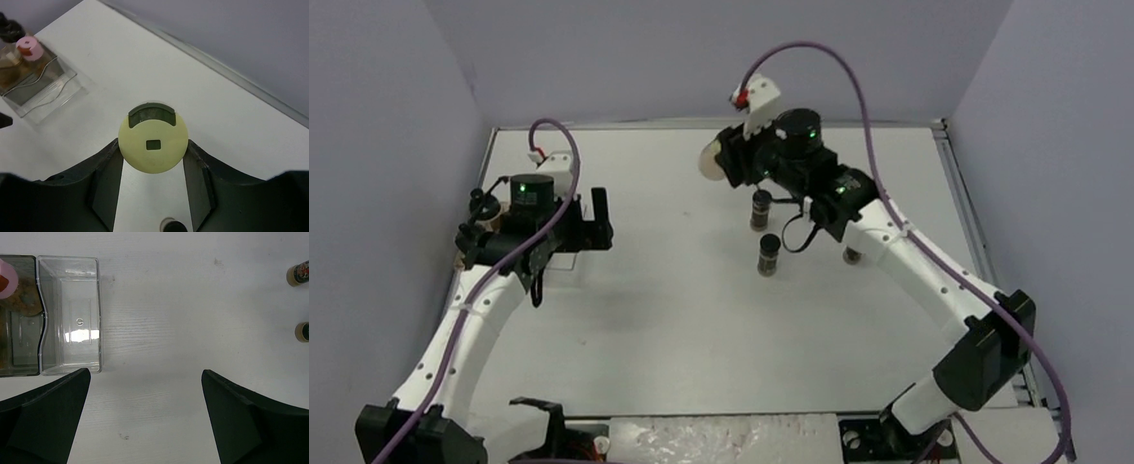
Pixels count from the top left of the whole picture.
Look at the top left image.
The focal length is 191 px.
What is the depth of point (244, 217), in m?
0.051
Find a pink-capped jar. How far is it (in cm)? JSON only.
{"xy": [30, 47], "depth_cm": 42.9}
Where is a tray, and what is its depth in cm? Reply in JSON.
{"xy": [43, 92], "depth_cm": 50.5}
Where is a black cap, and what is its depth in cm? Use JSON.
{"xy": [10, 29], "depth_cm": 44.4}
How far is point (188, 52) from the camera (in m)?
0.577
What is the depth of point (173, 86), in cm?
52.2
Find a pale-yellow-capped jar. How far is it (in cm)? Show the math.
Location: (153, 145)
Edge pixels: (128, 113), (178, 162)
Apparent span = √((178 − 128)² + (162 − 113)²) = 70 px
Physical span ≈ 4.8 cm
Depth = focal length × physical span ÷ apparent span = 191 × 4.8 ÷ 70 = 13.1 cm
